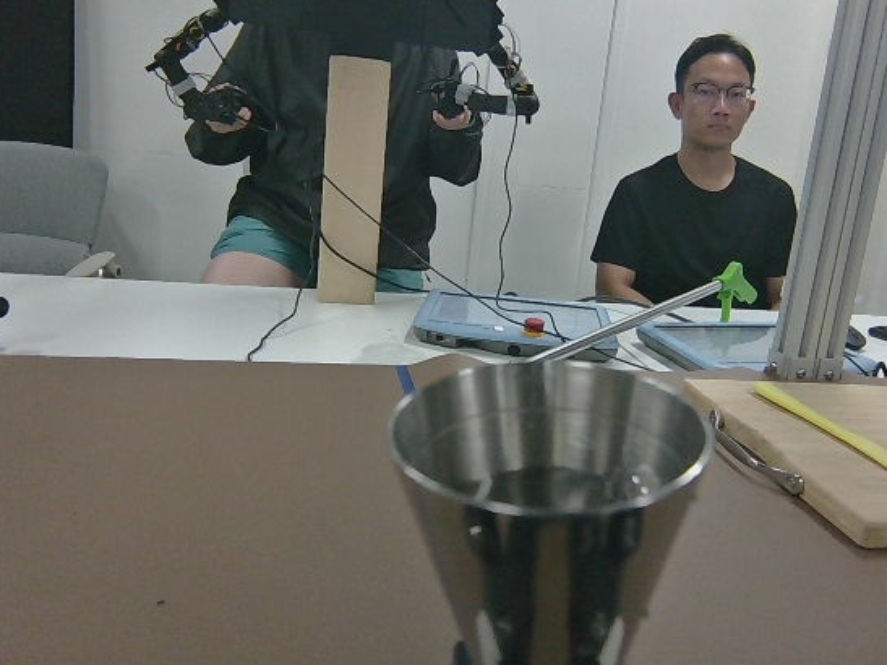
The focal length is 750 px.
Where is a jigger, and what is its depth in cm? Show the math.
Position in the image: (573, 555)
Edges: (415, 513), (683, 513)
Size in pixels = 683 - 415 = 268 px
True size ≈ 7.3 cm
Distance = focal length × true size / size in pixels = 750 × 7.3 / 268 = 20.4 cm
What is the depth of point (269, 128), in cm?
154.0
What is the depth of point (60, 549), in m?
0.359
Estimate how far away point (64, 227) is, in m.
2.049
